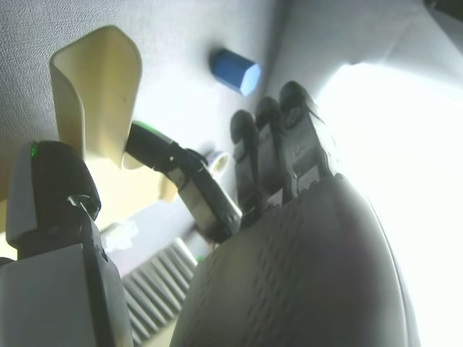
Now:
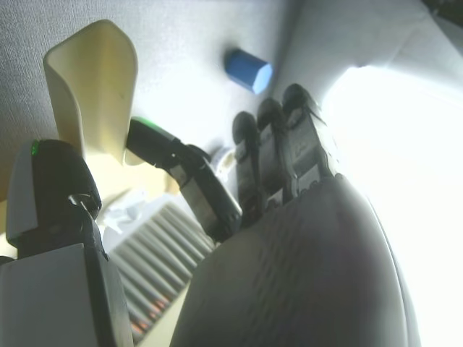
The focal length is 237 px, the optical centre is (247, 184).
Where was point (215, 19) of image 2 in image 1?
[196, 18]
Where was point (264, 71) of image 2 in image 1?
[252, 72]
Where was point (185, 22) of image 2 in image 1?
[162, 22]
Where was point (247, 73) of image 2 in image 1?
[234, 74]
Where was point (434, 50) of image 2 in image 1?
[431, 45]
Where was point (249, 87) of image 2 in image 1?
[237, 89]
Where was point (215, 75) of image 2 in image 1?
[201, 77]
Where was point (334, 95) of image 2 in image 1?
[328, 95]
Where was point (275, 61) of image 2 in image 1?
[264, 61]
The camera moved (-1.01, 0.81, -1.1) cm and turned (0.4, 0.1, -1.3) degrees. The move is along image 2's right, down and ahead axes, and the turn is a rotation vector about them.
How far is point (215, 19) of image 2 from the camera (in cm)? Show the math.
In image 1: (196, 18)
Lens distortion: small
Without the rotation = (196, 18) rotated by (-0.4, -0.1, 1.3) degrees = (200, 19)
Shift in x = 200 - 215 = -15 px
Pixels from centre = 200 - 247 = -47 px
Depth = (focal length × move right - pixels from centre × move ahead) / shift = (237 × (-1.01) - (-47) × (-1.1)) / (-15) = (-239.37 - 51.7) / (-15) = -291.07 / (-15) = 19.4 cm
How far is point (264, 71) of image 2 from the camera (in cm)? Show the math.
In image 1: (252, 72)
Lens distortion: small
Without the rotation = (252, 72) rotated by (-0.4, -0.1, 1.3) degrees = (254, 74)
Shift in x = 254 - 264 = -10 px
Pixels from centre = 254 - 247 = 7 px
Depth = (focal length × move right - pixels from centre × move ahead) / shift = (237 × (-1.01) - 7 × (-1.1)) / (-10) = (-239.37 - (-7.7)) / (-10) = -231.67 / (-10) = 23.2 cm
